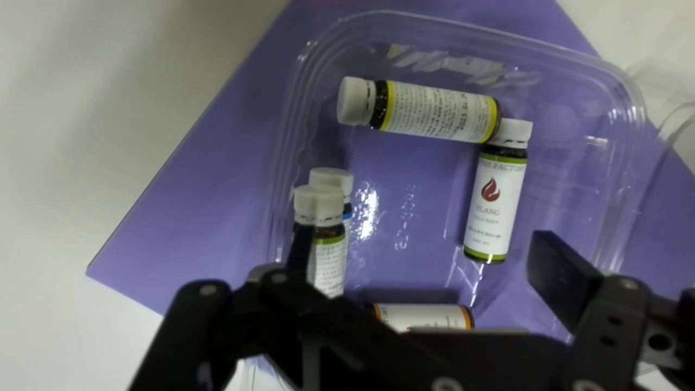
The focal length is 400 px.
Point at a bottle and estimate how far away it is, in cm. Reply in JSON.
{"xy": [402, 107], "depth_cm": 18.6}
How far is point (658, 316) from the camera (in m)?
0.11
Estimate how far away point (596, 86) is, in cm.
22.9
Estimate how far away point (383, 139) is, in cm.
21.1
